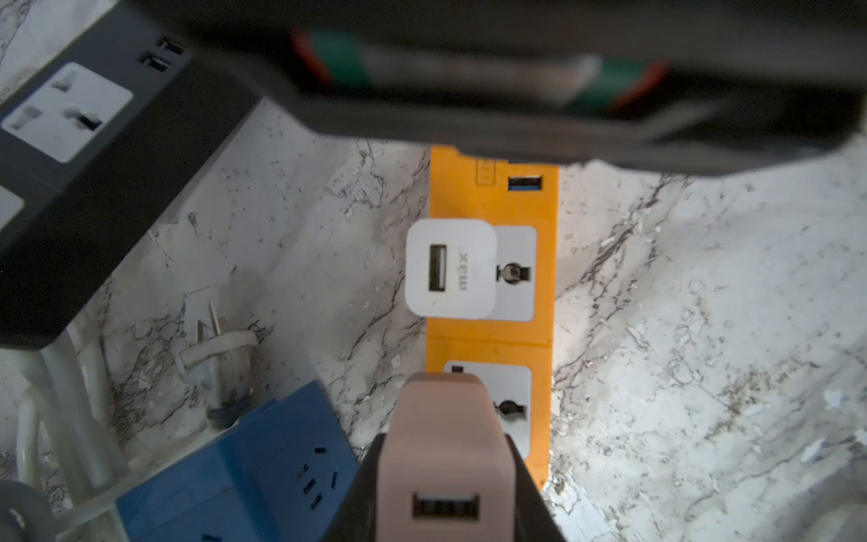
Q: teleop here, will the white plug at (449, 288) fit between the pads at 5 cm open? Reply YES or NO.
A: YES
